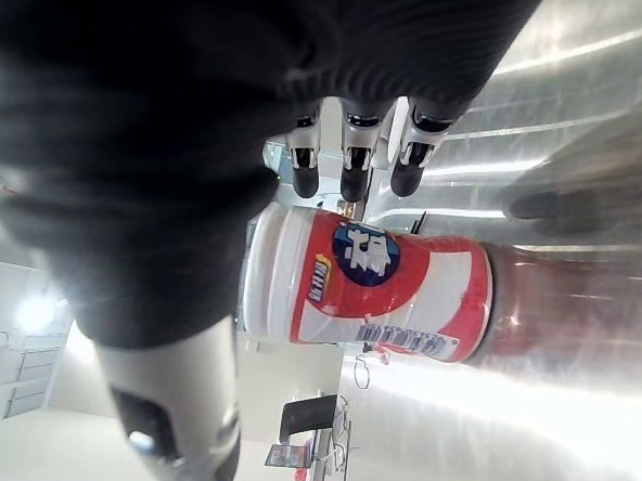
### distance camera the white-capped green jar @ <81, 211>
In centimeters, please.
White-capped green jar not found

